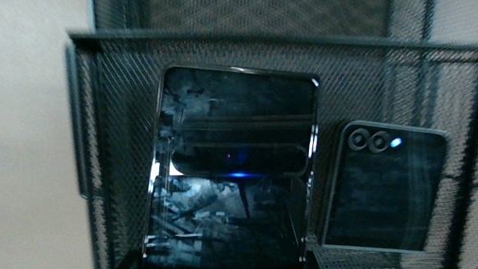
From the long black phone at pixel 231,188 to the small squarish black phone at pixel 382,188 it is 11cm.
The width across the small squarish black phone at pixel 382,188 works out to 7cm.
